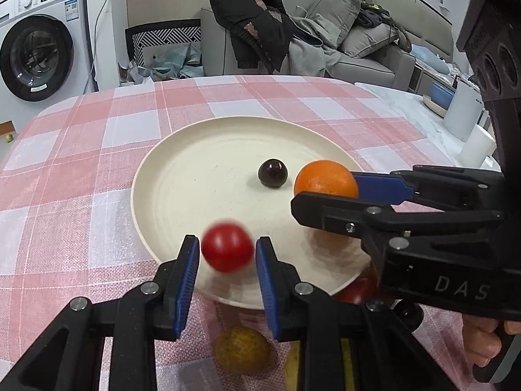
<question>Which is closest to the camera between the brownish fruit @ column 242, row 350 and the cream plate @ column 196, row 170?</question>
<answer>That's the brownish fruit.</answer>
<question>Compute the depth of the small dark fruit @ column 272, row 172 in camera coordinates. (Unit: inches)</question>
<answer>8 inches.</answer>
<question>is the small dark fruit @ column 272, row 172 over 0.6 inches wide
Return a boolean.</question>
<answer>true</answer>
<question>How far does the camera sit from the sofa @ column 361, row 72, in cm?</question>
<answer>The depth is 111 centimeters.</answer>
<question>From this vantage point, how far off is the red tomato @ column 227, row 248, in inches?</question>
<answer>That's 5 inches.</answer>
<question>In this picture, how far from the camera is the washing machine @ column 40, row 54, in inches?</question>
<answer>I'd say 38 inches.</answer>
